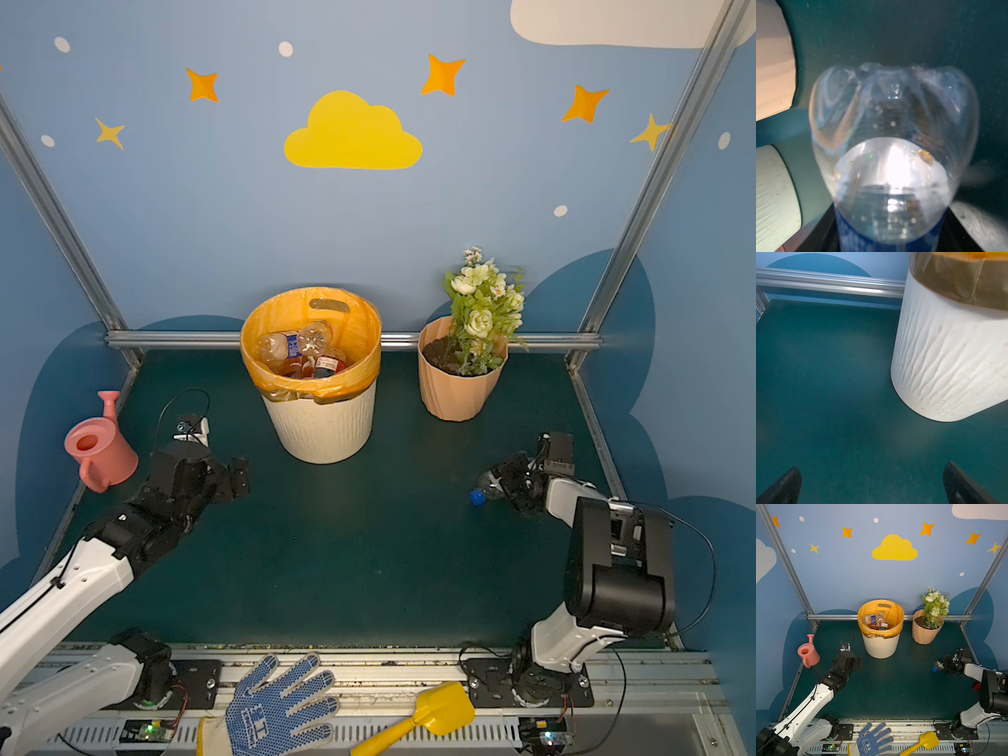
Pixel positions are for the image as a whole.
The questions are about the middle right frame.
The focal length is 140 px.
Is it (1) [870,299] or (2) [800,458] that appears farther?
(1) [870,299]

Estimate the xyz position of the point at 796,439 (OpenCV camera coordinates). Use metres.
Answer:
(-0.159, 0.107, 0.242)

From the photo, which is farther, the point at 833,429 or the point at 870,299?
the point at 870,299

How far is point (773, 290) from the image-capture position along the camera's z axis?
0.416 m

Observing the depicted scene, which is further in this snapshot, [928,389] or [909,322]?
[928,389]

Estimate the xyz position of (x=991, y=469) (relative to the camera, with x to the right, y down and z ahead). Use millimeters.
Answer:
(203, 160, 270)

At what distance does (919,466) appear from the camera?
0.828 feet

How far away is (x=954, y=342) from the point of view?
160mm

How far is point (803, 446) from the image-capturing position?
0.238m

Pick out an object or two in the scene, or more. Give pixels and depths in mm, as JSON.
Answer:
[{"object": "bin", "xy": [965, 361], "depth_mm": 168}]

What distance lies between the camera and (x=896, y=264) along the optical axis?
1.291 ft

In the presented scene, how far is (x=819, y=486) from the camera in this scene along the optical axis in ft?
0.693

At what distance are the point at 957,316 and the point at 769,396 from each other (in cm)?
34.5

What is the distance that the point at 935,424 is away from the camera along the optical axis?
299 mm

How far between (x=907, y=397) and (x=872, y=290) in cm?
28.0

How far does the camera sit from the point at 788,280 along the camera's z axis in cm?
36.7

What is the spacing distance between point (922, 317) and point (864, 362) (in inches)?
8.05

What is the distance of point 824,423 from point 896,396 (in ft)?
0.531
